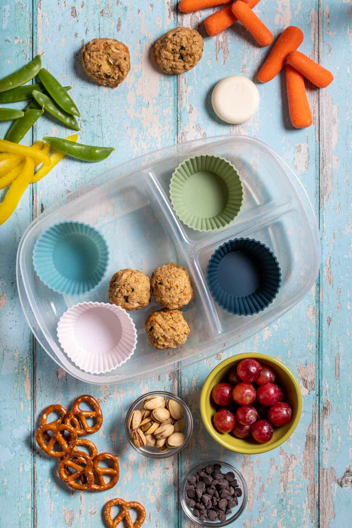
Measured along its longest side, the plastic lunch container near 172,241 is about 27.5 cm.
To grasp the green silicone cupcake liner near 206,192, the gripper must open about 6.8 cm.
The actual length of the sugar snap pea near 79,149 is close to 6.1 cm.
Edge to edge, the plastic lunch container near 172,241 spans 18.9 cm.
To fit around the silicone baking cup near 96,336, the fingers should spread 7.1 cm.
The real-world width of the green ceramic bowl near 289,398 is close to 8.8 cm.
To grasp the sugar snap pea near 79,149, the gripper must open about 1.5 cm.
